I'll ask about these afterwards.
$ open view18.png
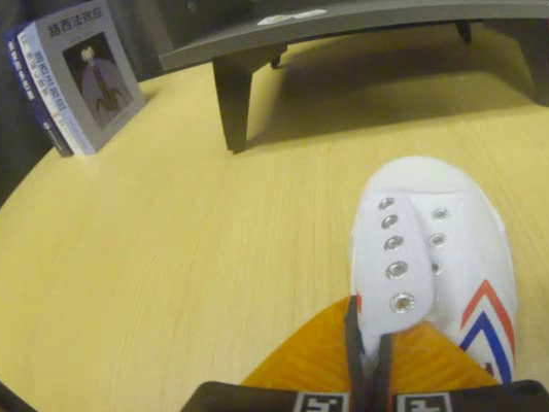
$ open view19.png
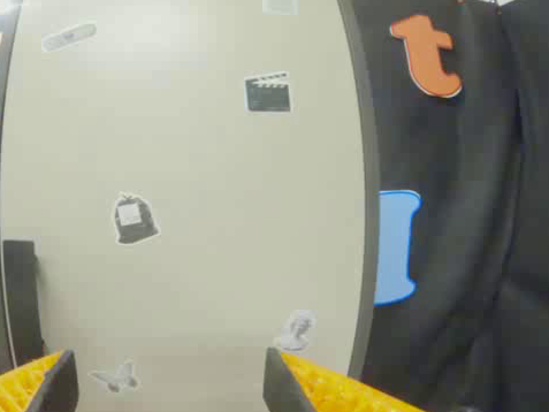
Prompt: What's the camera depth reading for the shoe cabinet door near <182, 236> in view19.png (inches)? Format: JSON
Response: {"value_in": 12.5}

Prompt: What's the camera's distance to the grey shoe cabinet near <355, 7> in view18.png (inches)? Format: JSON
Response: {"value_in": 8.3}

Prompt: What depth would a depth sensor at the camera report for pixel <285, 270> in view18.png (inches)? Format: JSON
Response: {"value_in": 8.1}

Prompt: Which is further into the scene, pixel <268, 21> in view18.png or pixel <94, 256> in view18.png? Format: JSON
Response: {"value": "pixel <94, 256> in view18.png"}

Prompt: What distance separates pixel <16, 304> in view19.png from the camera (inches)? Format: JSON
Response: {"value_in": 9.9}

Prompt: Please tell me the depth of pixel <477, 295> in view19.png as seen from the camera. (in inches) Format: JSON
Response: {"value_in": 37.8}

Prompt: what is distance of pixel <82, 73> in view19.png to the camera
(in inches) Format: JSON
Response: {"value_in": 11.6}

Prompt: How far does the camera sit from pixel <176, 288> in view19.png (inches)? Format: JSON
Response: {"value_in": 12.5}

